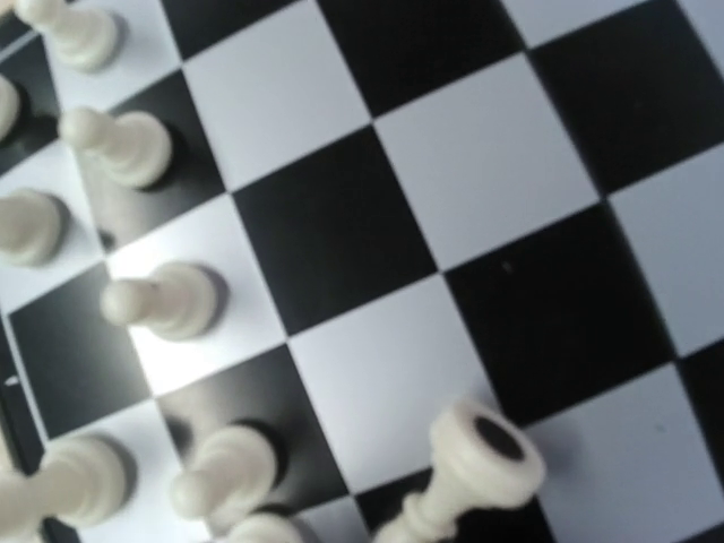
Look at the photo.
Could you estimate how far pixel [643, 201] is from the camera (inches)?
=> around 3.8 inches
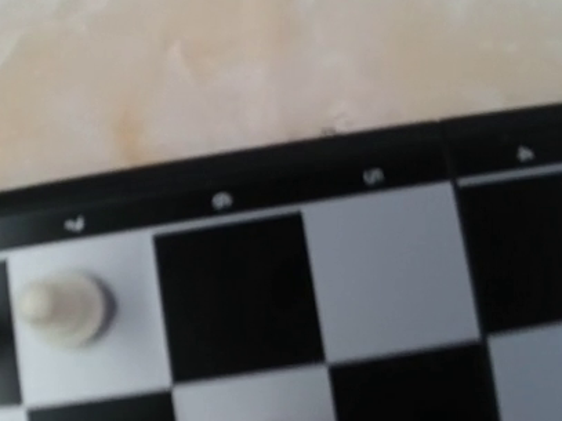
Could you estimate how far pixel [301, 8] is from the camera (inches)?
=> around 6.7 inches
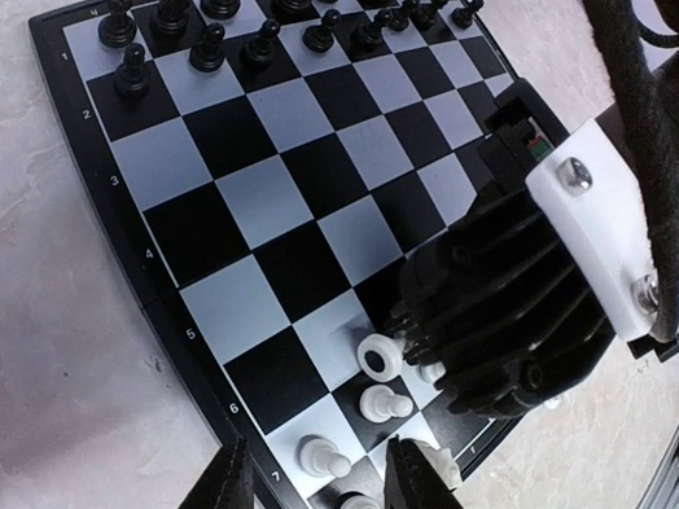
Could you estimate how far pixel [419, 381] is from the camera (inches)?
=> around 7.7 inches
